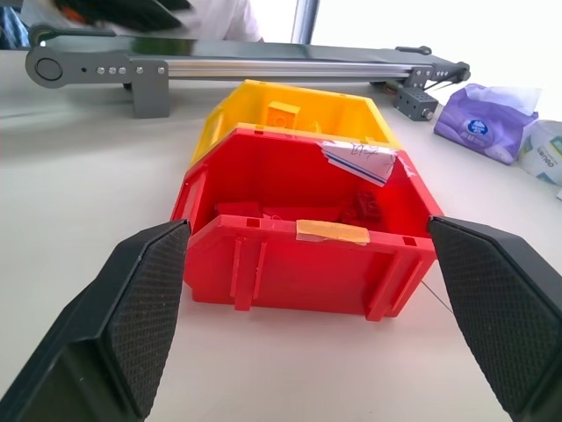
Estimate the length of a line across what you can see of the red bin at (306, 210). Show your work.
True size ≈ 12.6 cm
Edge pixels: (293, 307), (317, 139)
Size in pixels = √((317 − 293)² + (307 − 139)²) = 170 px
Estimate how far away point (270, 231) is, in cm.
19.0
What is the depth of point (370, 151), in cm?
27.3
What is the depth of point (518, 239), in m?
0.07
